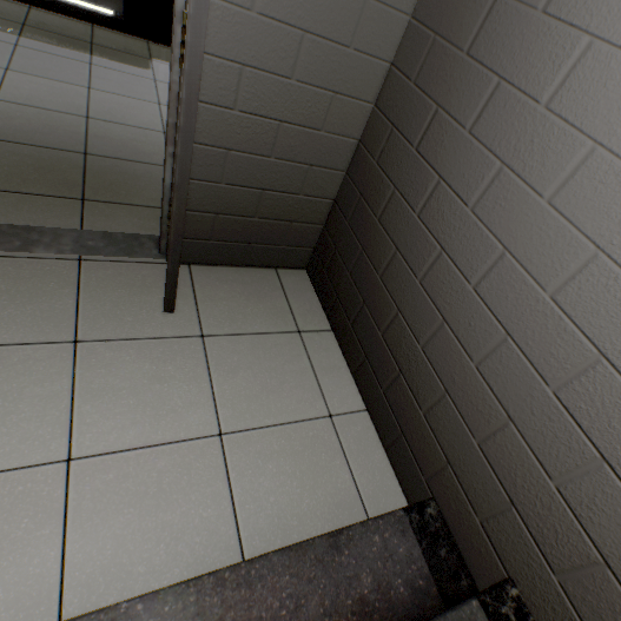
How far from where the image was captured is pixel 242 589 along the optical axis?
3.40ft

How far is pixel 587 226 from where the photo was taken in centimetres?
93

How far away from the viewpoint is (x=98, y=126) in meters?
2.74

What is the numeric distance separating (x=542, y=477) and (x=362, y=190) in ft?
4.53

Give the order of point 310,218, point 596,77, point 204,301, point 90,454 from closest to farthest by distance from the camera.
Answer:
point 596,77 < point 90,454 < point 204,301 < point 310,218

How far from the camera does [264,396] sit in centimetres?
168

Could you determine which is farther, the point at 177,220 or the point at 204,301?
the point at 204,301

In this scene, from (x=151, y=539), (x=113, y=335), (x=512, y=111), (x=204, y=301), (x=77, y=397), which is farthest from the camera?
(x=204, y=301)

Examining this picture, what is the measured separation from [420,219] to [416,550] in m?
1.20

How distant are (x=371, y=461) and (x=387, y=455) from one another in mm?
86

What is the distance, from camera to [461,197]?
1.28m

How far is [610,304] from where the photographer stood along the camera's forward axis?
0.88 m

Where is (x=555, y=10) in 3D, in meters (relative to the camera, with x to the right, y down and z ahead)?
(0.65, -0.80, 1.00)

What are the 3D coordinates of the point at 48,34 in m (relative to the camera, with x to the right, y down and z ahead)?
(-2.29, -2.41, 3.49)

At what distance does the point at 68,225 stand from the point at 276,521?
177 cm

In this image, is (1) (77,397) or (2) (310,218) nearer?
(1) (77,397)

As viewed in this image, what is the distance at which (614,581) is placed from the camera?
0.87m

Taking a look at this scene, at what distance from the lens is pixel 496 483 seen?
1.16 metres

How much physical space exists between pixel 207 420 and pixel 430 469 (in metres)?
0.90

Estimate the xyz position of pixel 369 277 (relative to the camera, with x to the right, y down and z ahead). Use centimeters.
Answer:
(28, -15, 178)

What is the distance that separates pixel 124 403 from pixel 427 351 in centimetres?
118

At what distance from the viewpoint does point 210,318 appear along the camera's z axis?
6.20 ft

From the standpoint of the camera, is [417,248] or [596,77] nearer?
[596,77]
